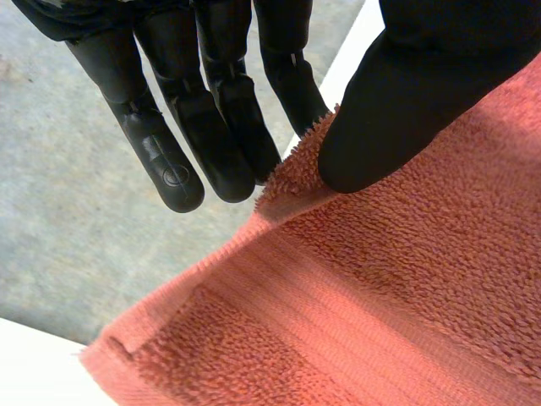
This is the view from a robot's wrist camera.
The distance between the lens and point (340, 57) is 0.55 m.
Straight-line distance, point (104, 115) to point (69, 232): 0.18 m.
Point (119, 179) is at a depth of 0.50 m.
